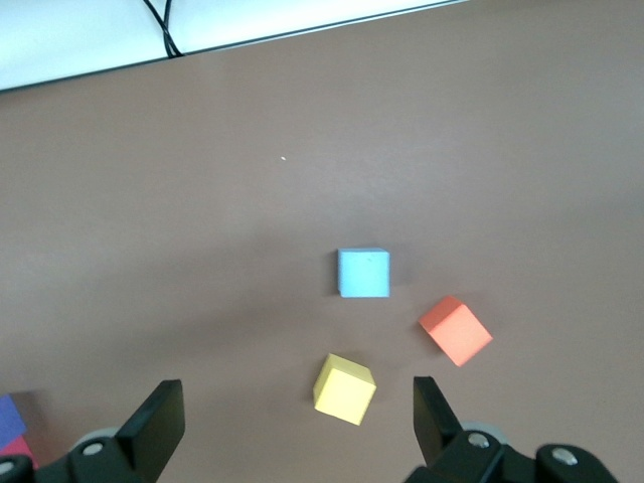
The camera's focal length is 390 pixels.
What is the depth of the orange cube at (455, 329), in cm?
51.0
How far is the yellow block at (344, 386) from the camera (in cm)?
52.5
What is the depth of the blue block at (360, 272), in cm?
50.7
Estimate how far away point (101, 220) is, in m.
0.54
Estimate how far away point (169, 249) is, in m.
0.54
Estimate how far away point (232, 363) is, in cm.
56.2
